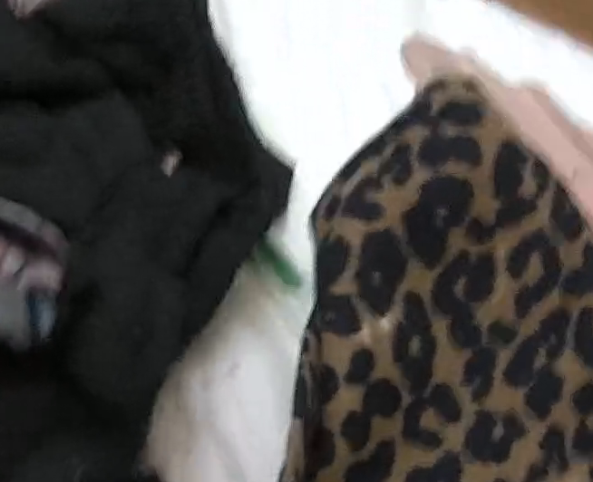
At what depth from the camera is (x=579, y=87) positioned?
458 millimetres

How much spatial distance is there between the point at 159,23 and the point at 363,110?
12.6 centimetres

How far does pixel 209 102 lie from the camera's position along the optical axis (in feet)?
0.914

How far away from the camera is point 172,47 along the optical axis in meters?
0.284

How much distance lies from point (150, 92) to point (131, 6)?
0.138ft

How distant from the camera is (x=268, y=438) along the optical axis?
0.679 feet

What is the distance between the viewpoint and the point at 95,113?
0.263 m

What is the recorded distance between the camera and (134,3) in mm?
285

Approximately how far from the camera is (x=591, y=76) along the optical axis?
0.483 metres

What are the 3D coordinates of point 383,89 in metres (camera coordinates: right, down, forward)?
(0.050, -0.089, 0.382)

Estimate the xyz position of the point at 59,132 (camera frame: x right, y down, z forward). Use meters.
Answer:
(-0.085, -0.043, 0.236)

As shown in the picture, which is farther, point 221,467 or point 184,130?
point 184,130

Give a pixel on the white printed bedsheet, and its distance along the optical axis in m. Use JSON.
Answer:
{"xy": [320, 24], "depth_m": 0.409}

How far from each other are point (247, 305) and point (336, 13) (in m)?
0.258

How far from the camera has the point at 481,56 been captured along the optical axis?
426 millimetres

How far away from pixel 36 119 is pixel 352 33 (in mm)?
236

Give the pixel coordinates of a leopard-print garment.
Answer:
(545, 388)
